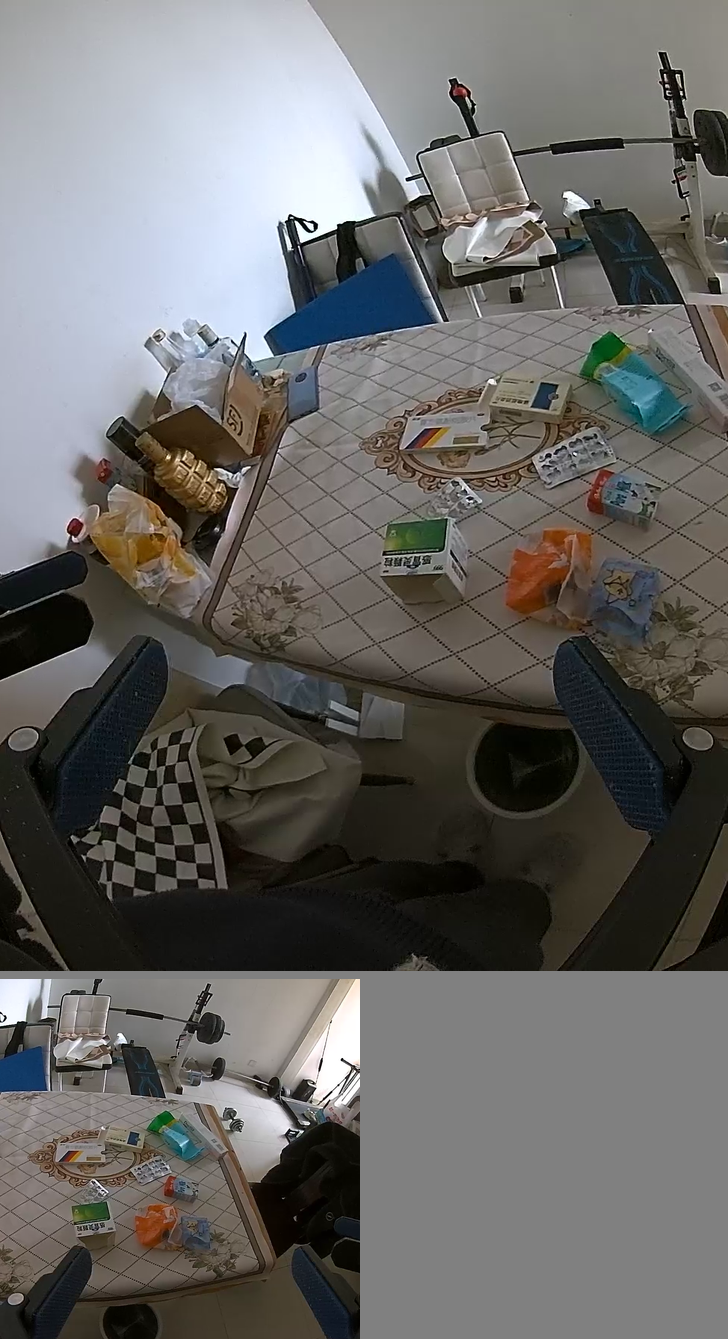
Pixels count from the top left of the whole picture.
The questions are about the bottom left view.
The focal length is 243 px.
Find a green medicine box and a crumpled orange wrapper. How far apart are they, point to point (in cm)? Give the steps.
Green medicine box: at (93, 1224), depth ~ 46.4 cm
Crumpled orange wrapper: at (154, 1223), depth ~ 55.7 cm
Gap across the image ~ 11.6 cm
Depth gap = 55.7 - 46.4 = 9.3 cm
Total distance = sqrt(gap across the image**2 + depth gap**2) = sqrt(11.6**2 + 9.3**2) = 14.9 cm
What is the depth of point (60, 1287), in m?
0.086
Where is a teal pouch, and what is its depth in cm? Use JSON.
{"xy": [180, 1143], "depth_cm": 75.1}
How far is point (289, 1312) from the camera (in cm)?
129.5
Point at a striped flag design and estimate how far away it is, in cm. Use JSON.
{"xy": [74, 1154], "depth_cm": 63.6}
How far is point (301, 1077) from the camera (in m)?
3.135
